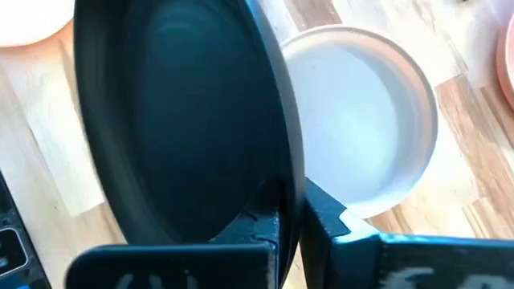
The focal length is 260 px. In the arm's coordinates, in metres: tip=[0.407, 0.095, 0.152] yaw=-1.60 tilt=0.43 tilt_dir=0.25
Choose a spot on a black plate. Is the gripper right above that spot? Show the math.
Black plate: at (188, 105)
Spot straight below the gripper: (291, 171)
Offset right in the picture ≈ -0.051 m
Offset up in the picture ≈ 0.040 m
Picture right, in the arm's axes = (cos(yaw), sin(yaw)) = (cos(-1.60), sin(-1.60)) = (-0.029, -1.000)
Picture up, in the arm's axes = (-sin(yaw), cos(yaw)) = (1.000, -0.029)
Move = offset right · picture right + offset up · picture up = -0.051 · (-0.029, -1.000) + 0.040 · (1.000, -0.029) = (0.041, 0.050) m
New position = tip + move = (0.407, 0.095) + (0.041, 0.050) = (0.448, 0.145) m
Length of the move = √(0.041² + 0.050²) = 0.065 m
Lined up (within 0.02 m)? 0.065 ≥ 0.02, so no
